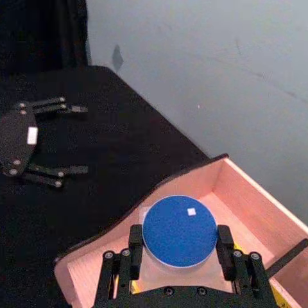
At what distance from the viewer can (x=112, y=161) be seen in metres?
0.448

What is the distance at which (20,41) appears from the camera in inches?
29.51

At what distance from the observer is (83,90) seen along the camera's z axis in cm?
63.0

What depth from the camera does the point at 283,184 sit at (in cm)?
35.1

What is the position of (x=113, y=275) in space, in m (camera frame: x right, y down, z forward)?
(-0.020, 0.062, 0.129)

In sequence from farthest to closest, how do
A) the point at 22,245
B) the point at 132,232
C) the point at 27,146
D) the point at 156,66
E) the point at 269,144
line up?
the point at 156,66, the point at 269,144, the point at 22,245, the point at 27,146, the point at 132,232

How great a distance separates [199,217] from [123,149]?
1.093 feet

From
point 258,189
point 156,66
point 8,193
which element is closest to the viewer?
point 258,189

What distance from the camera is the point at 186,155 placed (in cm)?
47.4

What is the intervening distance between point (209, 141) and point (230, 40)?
0.177 meters

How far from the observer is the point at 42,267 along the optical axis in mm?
300

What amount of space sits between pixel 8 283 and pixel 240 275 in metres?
0.273

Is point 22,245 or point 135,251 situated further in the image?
point 22,245

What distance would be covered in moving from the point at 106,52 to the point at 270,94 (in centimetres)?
54.7

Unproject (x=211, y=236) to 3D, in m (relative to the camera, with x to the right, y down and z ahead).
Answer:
(0.035, 0.050, 0.150)

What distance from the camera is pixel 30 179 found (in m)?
0.250

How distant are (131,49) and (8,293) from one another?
531 mm

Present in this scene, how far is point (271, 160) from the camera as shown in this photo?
1.173 feet

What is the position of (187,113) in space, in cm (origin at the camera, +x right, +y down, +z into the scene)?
(6.7, -7.9, 49.6)

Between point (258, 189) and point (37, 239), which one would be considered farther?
point (37, 239)

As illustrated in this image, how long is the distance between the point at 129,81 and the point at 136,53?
93 mm

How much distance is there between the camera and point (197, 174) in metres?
0.250

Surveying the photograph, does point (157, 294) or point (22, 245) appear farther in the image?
point (22, 245)
